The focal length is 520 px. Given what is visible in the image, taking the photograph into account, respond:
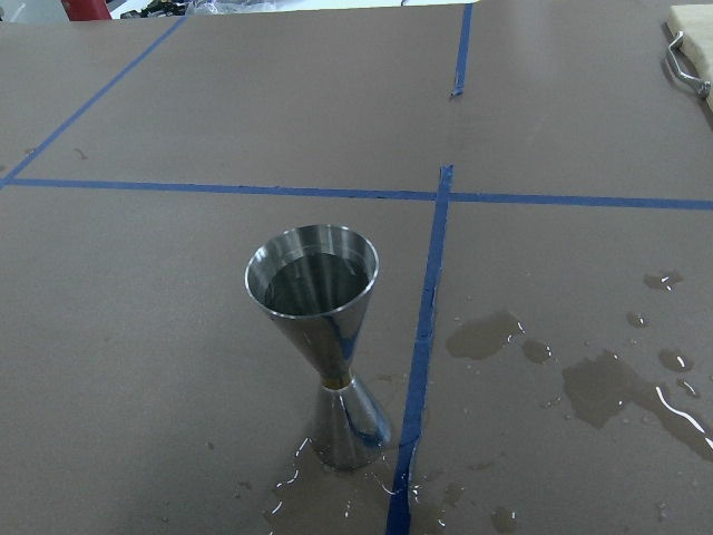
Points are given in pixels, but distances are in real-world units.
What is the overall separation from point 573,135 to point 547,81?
9.7cm

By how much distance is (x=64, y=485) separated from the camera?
0.260 m

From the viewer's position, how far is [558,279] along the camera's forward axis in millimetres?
320

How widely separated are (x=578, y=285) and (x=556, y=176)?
113 millimetres

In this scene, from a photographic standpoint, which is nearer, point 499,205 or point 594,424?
point 594,424

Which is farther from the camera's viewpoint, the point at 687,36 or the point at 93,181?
the point at 687,36

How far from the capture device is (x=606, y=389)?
0.866 ft

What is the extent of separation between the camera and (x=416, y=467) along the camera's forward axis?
246mm

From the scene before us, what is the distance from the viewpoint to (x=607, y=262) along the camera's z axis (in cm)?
32.5

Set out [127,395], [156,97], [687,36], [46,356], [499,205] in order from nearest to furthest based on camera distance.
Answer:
[127,395]
[46,356]
[499,205]
[687,36]
[156,97]

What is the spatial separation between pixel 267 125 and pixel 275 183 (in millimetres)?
98

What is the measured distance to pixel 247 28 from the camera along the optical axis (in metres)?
0.686

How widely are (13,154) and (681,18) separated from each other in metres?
0.688

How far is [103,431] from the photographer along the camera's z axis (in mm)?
280

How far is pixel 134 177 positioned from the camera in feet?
1.504

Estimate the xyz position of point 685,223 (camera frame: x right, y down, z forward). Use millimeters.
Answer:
(217, -31, 342)

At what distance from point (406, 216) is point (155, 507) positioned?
0.241 metres

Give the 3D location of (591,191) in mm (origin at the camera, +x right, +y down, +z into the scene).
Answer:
(170, -58, 376)

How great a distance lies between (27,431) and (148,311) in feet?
0.311

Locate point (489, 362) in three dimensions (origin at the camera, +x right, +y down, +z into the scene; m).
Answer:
(0.072, 0.050, 0.283)

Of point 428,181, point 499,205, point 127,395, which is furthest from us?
point 428,181

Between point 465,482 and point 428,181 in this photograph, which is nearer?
point 465,482

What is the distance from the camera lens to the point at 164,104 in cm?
55.6
